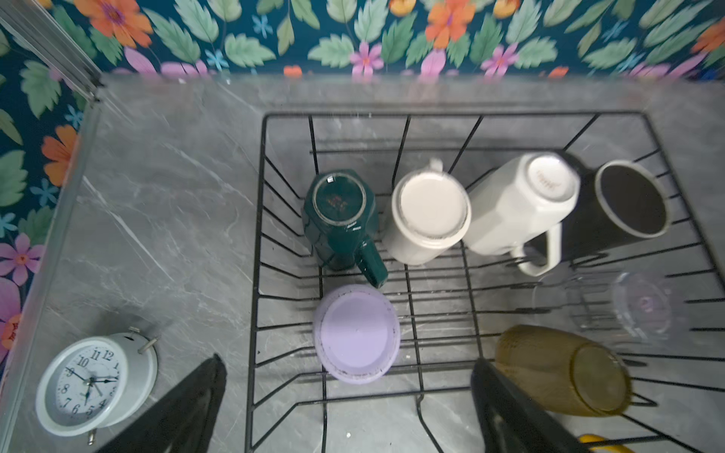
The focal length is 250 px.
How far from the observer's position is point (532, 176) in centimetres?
23.4

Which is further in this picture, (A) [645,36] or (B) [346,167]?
(A) [645,36]

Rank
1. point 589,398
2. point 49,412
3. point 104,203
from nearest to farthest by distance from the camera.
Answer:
point 589,398 < point 49,412 < point 104,203

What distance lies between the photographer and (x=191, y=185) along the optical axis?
36.7cm

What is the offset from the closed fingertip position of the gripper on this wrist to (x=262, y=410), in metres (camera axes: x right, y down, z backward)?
(-0.096, 0.142, -0.195)

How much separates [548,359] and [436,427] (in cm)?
15.0

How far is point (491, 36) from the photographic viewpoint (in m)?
0.42

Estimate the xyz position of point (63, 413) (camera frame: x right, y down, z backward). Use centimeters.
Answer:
(-27.4, 16.6, -24.2)

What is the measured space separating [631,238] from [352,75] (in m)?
0.44

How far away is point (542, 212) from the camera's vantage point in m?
0.23

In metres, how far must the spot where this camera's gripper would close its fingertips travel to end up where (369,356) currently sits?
0.08

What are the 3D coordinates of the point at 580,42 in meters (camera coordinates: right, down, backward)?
(0.404, -0.303, -0.439)

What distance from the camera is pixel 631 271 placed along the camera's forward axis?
0.788 feet

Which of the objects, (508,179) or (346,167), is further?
(346,167)

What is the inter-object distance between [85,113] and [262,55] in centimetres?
32.3

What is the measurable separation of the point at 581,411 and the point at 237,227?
15.51 inches

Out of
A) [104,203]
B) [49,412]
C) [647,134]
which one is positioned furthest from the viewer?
[647,134]

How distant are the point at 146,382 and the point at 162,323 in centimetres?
6.0

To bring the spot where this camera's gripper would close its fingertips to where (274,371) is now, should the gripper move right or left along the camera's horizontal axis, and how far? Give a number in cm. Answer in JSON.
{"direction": "left", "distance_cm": 8.7}

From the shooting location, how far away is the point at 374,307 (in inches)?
7.03

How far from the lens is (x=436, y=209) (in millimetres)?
254

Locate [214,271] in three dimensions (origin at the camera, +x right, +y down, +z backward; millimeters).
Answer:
(-174, 52, -332)

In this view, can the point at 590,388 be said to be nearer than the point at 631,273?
Yes

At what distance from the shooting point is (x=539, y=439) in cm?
6.0

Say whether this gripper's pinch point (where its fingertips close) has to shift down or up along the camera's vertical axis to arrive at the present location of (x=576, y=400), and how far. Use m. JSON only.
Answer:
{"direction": "down", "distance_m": 0.072}

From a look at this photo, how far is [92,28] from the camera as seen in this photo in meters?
0.38

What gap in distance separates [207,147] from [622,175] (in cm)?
51.6
